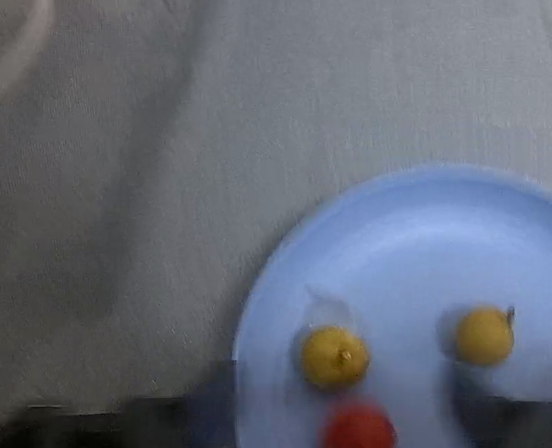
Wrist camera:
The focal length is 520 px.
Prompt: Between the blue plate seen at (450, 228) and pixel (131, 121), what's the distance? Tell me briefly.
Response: About 154 mm apart.

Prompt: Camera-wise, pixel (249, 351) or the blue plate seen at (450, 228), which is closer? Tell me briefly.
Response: pixel (249, 351)

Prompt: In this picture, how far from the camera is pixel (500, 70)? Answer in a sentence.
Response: Its depth is about 302 mm.

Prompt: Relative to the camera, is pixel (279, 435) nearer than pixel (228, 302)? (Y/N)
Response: Y

